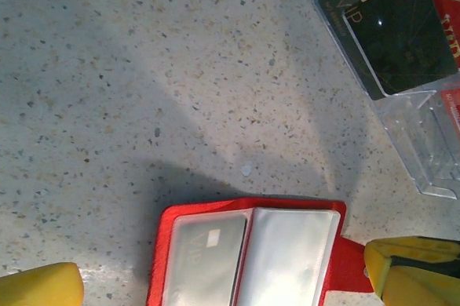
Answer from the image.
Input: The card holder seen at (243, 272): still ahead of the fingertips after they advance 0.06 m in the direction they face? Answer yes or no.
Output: Yes.
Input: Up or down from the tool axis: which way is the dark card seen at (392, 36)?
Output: Up.
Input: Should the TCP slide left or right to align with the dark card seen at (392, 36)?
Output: Right.
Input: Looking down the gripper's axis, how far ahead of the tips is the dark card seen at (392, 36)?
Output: 0.143 m.
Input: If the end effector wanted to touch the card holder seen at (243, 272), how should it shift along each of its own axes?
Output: Right by 0.008 m; down by 0.090 m; forward by 0.091 m.
